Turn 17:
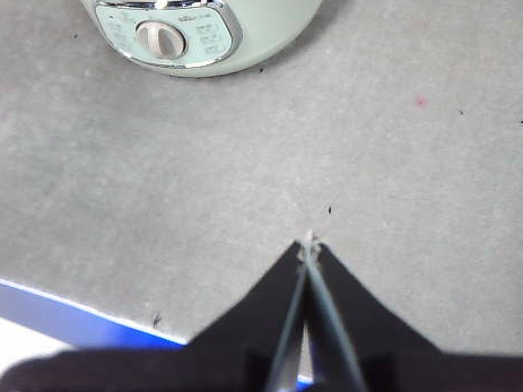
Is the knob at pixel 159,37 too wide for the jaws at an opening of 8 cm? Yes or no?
no
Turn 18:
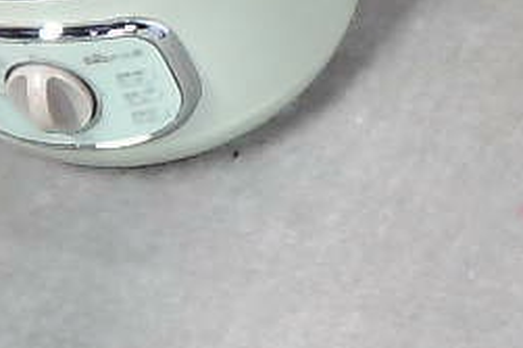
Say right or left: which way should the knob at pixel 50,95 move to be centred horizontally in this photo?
right
